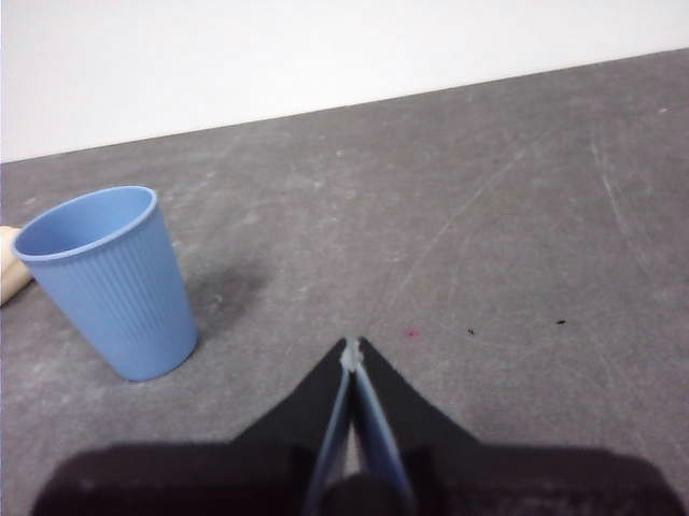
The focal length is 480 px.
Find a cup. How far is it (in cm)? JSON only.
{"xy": [97, 252], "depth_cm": 24.9}
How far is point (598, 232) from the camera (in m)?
0.351
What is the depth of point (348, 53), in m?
0.693
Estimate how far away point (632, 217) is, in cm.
35.8
